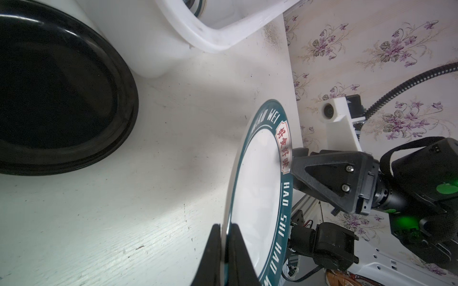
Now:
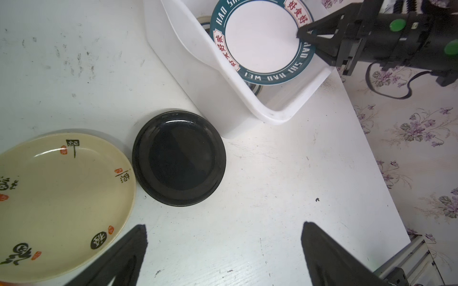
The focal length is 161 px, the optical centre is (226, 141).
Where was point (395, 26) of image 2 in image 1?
out of view
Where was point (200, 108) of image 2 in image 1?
[92, 15]
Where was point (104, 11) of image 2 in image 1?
out of view
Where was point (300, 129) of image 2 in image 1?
[243, 84]
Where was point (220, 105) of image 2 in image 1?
[121, 8]
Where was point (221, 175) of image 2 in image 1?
[126, 129]
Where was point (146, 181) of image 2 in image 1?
out of view
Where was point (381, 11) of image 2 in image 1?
out of view
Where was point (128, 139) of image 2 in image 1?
out of view
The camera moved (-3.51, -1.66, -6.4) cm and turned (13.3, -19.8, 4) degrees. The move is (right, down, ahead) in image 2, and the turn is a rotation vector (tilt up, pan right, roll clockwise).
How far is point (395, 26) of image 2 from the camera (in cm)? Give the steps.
Match in image 1: out of view, so can't triangulate
Depth by eye ≈ 20.2 cm
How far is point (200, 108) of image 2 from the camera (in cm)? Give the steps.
Match in image 1: (92, 15)
Lens distortion: small, but non-square pixels can throw off triangulation
Depth by eye ≈ 31.4 cm
